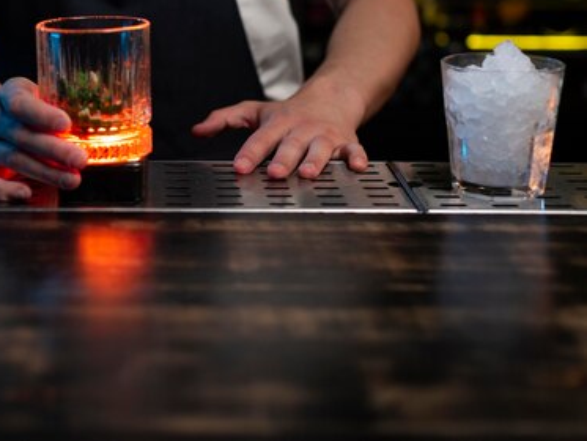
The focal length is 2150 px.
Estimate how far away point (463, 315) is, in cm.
133.6
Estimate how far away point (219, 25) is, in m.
2.168
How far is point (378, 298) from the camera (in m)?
1.364
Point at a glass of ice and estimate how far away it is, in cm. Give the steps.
Pixel: (501, 120)
Edges: (501, 196), (502, 43)
Apparent span = √((502 - 501)² + (196 - 43)²) = 153 px
True span ≈ 11.2 cm
Depth = focal length × true span / apparent span = 2150 × 11.2 / 153 = 157.4 cm
